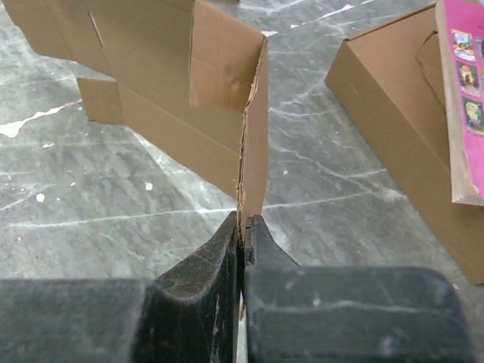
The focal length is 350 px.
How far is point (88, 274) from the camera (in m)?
0.286
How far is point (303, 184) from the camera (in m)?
0.340
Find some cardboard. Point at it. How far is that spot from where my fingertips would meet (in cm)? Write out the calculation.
Where the fingertips would meet: pixel (252, 217), depth ≈ 14.9 cm
Cardboard: pixel (377, 75), depth ≈ 32.5 cm
Ahead = object depth - fingertip depth = 32.5 - 14.9 = 17.6 cm
Right of the fingertips ≈ 11.4 cm
Down from the fingertips ≈ -11.3 cm
Total distance = sqrt(ahead^2 + right^2 + down^2) = sqrt(17.6^2 + 11.4^2 + (-11.3)^2) = 23.8 cm
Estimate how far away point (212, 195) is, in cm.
32.5
